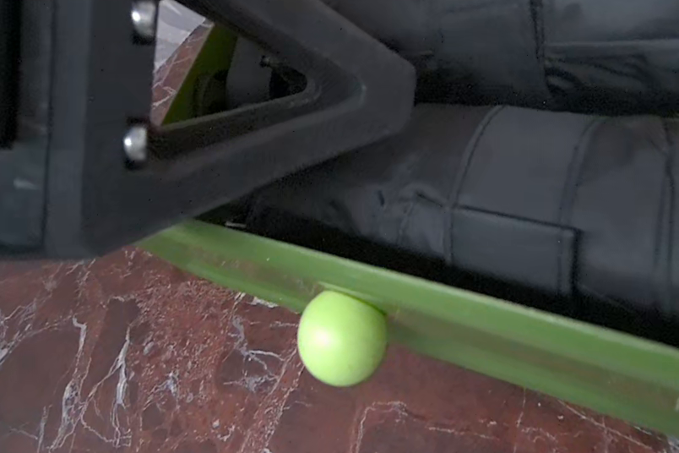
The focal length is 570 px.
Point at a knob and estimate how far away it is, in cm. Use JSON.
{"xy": [341, 339], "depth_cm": 14.1}
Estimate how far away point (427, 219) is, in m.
0.145
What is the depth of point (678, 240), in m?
0.120
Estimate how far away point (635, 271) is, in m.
0.121
